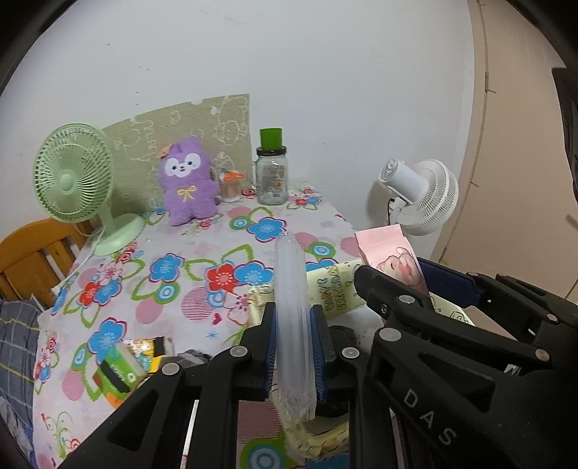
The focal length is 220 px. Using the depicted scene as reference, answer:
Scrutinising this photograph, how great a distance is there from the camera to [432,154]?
78.6cm

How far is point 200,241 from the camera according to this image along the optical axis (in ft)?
1.418

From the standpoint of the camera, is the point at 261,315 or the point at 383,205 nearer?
the point at 261,315

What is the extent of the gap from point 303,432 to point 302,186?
2.015 feet

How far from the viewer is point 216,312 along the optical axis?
0.981 ft

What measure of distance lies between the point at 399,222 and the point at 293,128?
0.466 meters

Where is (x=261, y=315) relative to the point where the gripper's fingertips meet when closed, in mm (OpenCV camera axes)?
(-25, 19, 54)

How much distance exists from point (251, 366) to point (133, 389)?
22.1 centimetres

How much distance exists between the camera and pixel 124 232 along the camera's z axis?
431 millimetres

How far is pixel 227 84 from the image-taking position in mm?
438

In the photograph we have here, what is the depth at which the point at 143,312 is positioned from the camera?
28.6cm

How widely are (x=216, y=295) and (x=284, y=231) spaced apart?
0.197m

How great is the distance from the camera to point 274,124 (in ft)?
1.811

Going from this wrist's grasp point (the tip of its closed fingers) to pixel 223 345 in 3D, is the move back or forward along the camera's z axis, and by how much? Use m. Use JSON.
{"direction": "forward", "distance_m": 0.127}

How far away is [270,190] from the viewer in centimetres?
51.7

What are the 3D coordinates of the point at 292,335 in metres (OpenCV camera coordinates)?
(0.000, 0.039, 0.100)

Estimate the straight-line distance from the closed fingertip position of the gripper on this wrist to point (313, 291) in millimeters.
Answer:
99

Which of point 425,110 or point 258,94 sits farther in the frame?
point 425,110

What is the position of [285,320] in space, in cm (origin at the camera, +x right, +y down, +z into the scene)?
(-0.3, 3.3, 10.5)

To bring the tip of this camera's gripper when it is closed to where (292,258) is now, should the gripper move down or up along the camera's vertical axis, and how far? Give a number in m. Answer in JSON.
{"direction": "up", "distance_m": 0.031}

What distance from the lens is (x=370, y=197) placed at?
0.824m

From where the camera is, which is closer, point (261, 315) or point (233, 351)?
point (233, 351)

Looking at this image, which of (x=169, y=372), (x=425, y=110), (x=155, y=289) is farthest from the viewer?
(x=425, y=110)

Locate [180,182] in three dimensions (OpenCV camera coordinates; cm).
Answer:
(-25.5, -16.1, 44.9)

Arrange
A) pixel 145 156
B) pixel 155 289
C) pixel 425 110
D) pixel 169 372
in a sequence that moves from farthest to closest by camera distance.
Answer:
pixel 425 110 > pixel 145 156 > pixel 155 289 > pixel 169 372

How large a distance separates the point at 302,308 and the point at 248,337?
0.034 metres

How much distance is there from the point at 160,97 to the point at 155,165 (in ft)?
0.630
